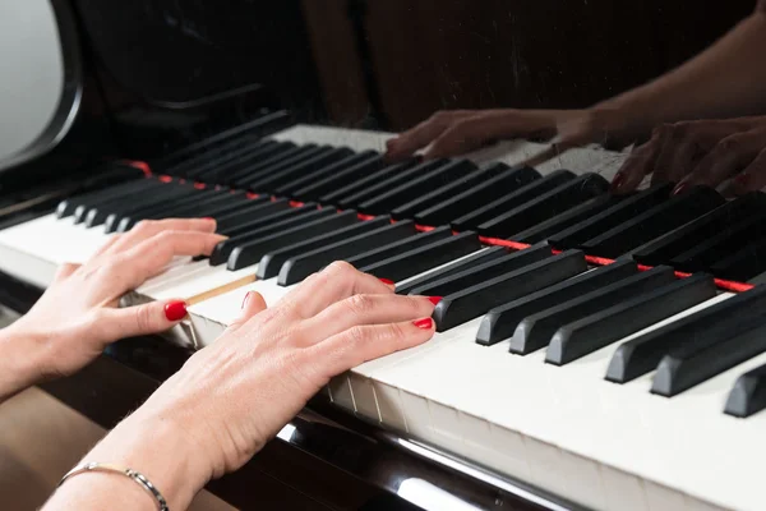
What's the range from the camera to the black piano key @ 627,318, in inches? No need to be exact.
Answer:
27 in from the camera.
